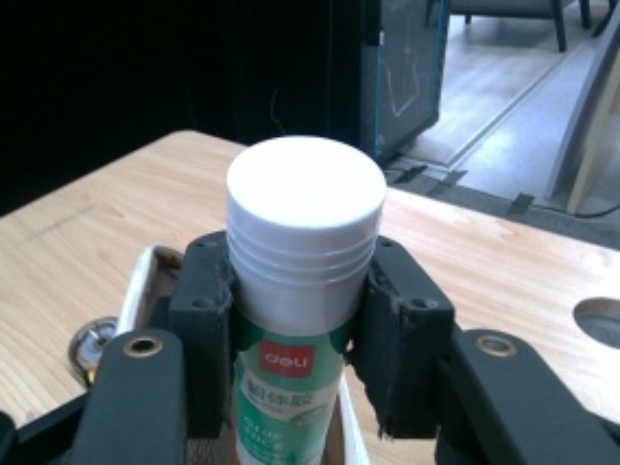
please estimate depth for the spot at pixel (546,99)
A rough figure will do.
2258 mm
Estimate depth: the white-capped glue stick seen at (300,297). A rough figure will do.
82 mm
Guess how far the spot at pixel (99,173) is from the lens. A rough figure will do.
576 mm
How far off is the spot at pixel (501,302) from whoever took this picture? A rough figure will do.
365 mm
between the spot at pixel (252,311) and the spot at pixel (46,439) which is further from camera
the spot at pixel (252,311)
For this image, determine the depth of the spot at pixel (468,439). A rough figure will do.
71 mm
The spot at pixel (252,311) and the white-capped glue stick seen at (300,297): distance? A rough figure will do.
10 mm
